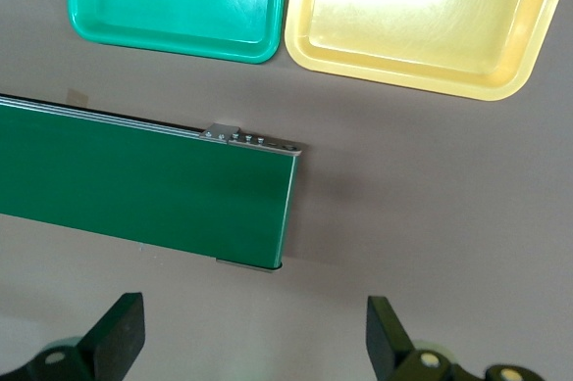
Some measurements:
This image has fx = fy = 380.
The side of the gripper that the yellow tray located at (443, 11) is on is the right.
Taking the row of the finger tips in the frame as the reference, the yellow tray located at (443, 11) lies above it.
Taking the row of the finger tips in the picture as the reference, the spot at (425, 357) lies below it.
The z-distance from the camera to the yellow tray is 0.411 m.
